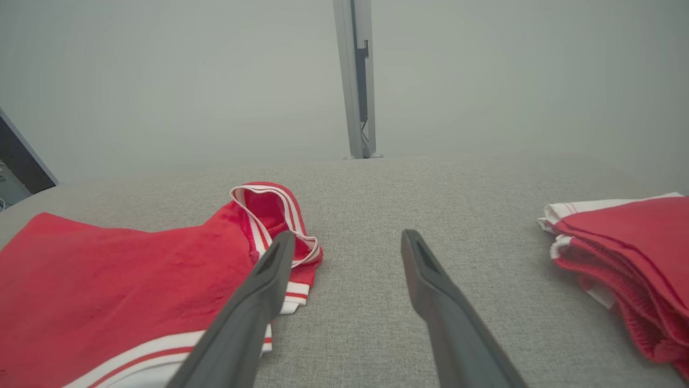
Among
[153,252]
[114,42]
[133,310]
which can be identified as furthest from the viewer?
[114,42]

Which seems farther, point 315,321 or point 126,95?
point 126,95

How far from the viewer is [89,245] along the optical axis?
21.5cm

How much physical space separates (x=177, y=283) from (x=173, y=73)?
661 millimetres

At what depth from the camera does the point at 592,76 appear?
0.56 metres

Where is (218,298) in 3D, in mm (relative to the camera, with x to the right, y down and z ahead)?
(-80, 54, 171)

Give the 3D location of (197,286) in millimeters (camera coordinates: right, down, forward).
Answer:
(-95, 46, 173)

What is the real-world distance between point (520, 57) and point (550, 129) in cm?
19.7

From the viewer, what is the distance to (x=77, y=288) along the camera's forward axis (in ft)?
0.62

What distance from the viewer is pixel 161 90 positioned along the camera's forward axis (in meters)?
0.65

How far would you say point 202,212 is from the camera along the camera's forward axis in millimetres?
329

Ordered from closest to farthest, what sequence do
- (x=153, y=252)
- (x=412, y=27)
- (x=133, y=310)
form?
(x=133, y=310)
(x=153, y=252)
(x=412, y=27)

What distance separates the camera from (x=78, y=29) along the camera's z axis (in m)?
0.57

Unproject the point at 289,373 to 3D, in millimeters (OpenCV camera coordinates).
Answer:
(-35, 103, 173)

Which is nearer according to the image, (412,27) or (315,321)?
(315,321)

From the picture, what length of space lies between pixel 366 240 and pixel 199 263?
14.2 centimetres

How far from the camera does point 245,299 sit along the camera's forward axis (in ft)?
0.24

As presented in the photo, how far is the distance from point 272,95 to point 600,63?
734 millimetres

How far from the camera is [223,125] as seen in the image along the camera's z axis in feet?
2.29

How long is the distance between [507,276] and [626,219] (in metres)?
0.10

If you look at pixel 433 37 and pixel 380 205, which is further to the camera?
pixel 433 37

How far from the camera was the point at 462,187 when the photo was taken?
12.66 inches

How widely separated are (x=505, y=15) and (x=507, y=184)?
0.42m
